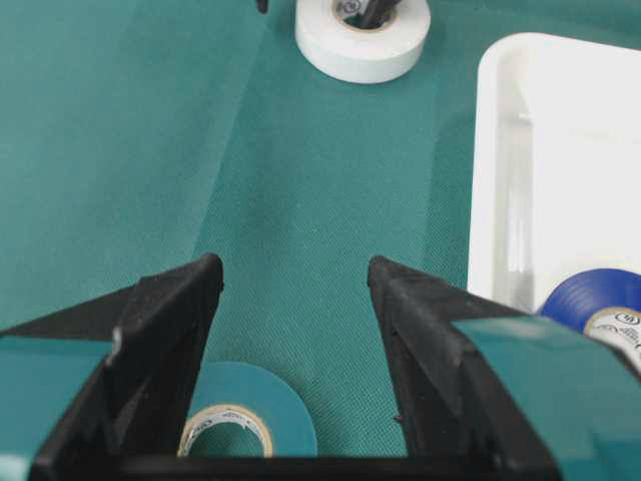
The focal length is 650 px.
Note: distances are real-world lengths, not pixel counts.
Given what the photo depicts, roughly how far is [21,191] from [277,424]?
0.173m

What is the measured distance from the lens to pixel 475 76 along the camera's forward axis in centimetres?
37.1

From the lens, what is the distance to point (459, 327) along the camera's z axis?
9.2 centimetres

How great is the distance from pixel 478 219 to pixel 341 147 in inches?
3.76

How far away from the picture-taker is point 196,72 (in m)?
0.360

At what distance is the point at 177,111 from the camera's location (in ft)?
1.137

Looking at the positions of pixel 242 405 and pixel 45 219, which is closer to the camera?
pixel 242 405

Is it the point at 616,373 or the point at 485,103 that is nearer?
the point at 616,373

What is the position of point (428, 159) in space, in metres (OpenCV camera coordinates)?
(0.059, -0.047, 0.340)

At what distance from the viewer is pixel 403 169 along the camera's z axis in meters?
0.336

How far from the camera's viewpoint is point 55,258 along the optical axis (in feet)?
0.991

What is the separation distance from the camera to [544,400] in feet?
0.241

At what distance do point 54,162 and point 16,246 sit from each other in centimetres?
4.9

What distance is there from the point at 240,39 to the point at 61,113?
10.8 cm

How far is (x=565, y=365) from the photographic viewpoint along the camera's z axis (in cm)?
7.9

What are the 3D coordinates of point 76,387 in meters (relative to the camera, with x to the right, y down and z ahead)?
(-0.027, 0.016, 0.074)

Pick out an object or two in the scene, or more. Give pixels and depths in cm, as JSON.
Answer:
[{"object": "teal roll", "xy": [290, 410], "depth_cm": 25.6}]

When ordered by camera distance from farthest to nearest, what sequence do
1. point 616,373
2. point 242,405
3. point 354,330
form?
1. point 354,330
2. point 242,405
3. point 616,373
